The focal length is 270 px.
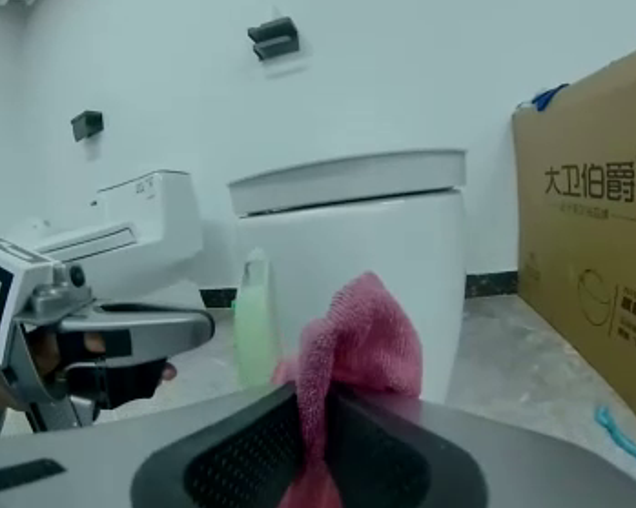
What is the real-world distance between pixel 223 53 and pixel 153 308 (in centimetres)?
118.5

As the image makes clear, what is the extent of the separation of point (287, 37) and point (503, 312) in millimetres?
1210

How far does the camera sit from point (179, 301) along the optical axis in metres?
0.952

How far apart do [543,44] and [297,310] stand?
4.027 ft

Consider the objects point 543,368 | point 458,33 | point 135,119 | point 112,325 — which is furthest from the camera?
point 135,119

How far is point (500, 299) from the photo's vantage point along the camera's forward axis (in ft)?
2.880

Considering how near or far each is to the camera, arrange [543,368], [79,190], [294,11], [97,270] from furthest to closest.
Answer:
[79,190], [294,11], [97,270], [543,368]

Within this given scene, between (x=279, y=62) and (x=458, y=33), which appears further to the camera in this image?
(x=279, y=62)

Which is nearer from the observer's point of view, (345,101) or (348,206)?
(348,206)

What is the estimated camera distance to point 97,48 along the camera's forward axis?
1.105m

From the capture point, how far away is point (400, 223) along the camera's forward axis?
24.8cm

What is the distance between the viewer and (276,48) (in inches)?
34.96

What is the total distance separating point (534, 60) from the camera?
2.321 feet

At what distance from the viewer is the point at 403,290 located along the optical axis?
262 mm

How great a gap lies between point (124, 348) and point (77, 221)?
1.864m

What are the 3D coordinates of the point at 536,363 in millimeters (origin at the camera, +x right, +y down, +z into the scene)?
(520, 260, 531)

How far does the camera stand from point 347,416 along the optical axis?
8.3cm

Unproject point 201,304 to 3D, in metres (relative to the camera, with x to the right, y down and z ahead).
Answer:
(-0.475, 0.207, 1.070)

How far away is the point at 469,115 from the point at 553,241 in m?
0.498

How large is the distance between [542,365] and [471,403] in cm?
22.5

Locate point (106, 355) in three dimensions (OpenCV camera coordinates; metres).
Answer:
(-0.141, 0.068, 0.153)

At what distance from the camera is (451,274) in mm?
287

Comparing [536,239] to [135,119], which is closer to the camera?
[536,239]
